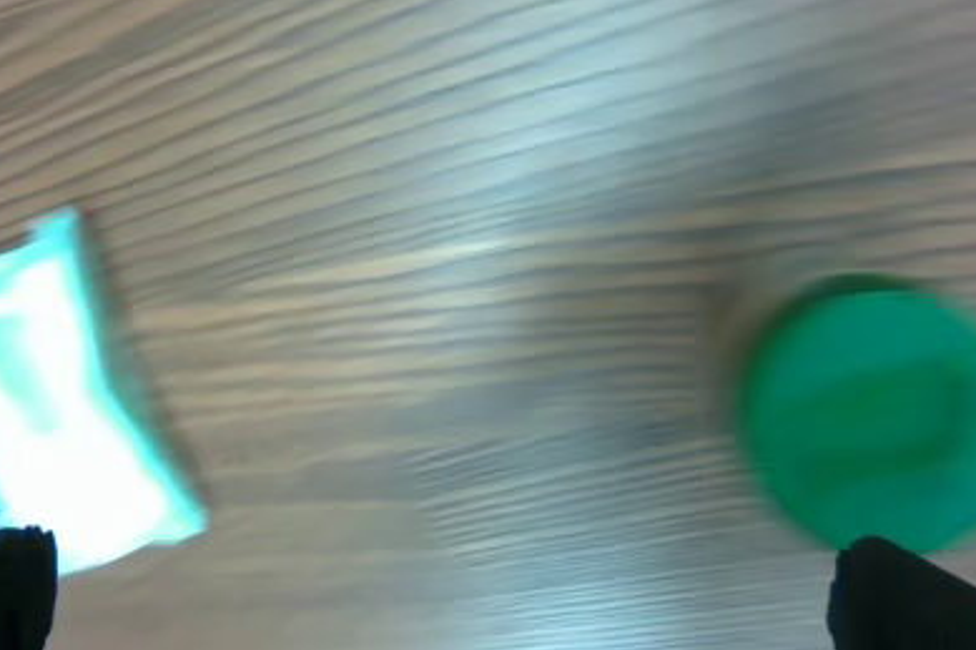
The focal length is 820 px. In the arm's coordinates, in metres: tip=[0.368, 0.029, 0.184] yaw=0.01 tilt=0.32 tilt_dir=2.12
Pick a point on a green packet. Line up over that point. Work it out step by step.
Green packet: at (28, 380)
Spot straight below the gripper: (542, 290)
Offset right in the image: about -0.188 m
Offset up in the image: about -0.038 m
Image right, in the arm's axes = (cos(yaw), sin(yaw)) = (cos(0.01), sin(0.01)) = (1.000, 0.010)
Image up, in the arm's axes = (-sin(yaw), cos(yaw)) = (-0.010, 1.000)
Move = offset right * image right + offset up * image up = -0.188 * (1.000, 0.010) + (-0.038) * (-0.010, 1.000) = (-0.188, -0.040) m
Target = tip + move = (0.368, 0.029) + (-0.188, -0.040) = (0.180, -0.011) m
Distance to move = sqrt((-0.188)^2 + (-0.040)^2) = 0.192 m
Lined up already (within 0.02 m)? 0.192 >= 0.02, so no
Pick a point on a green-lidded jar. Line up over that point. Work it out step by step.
Green-lidded jar: at (881, 402)
Spot straight below the gripper: (542, 290)
Offset right in the image: about 0.083 m
Offset up in the image: about -0.008 m
Image right, in the arm's axes = (cos(yaw), sin(yaw)) = (cos(0.01), sin(0.01)) = (1.000, 0.010)
Image up, in the arm's axes = (-sin(yaw), cos(yaw)) = (-0.010, 1.000)
Move = offset right * image right + offset up * image up = 0.083 * (1.000, 0.010) + (-0.008) * (-0.010, 1.000) = (0.083, -0.007) m
Target = tip + move = (0.368, 0.029) + (0.083, -0.007) = (0.451, 0.022) m
Distance to move = sqrt(0.083^2 + (-0.007)^2) = 0.083 m
Lined up already (within 0.02 m)? 0.083 >= 0.02, so no
